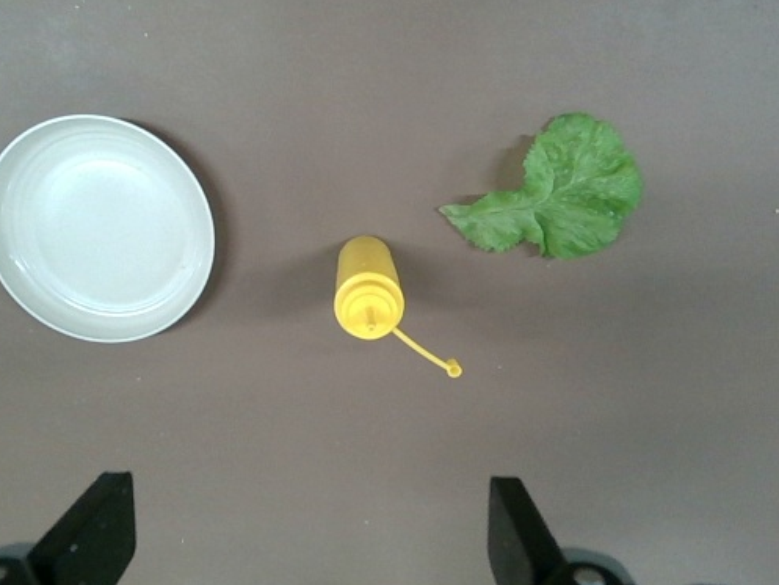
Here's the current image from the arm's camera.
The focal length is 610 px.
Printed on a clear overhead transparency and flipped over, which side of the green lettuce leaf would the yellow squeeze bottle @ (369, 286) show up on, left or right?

right

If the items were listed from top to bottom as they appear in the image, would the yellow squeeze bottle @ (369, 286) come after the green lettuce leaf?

yes

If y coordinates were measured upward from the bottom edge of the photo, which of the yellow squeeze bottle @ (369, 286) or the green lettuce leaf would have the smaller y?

the yellow squeeze bottle

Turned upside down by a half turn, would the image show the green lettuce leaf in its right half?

no

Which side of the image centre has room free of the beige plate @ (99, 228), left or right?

right

